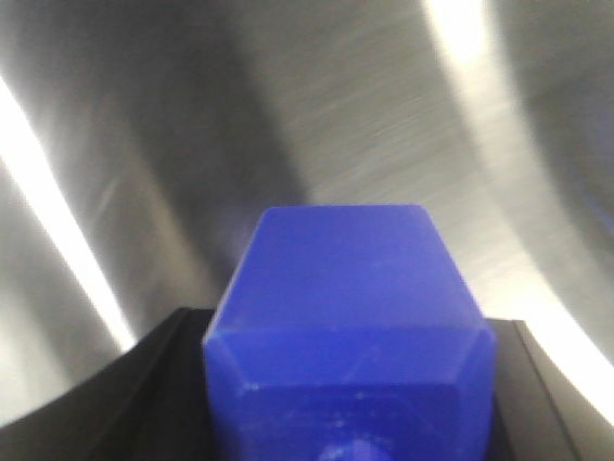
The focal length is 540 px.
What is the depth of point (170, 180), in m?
0.194
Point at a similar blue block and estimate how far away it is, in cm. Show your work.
Location: (350, 341)
Endpoints: (206, 363), (493, 363)
Size in the image = 493 - 206 = 287 px
True size ≈ 4.2 cm
Distance = focal length · true size / size in the image = 540 · 4.2 / 287 = 7.9 cm
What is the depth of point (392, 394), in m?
0.076
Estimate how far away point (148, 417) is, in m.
0.079
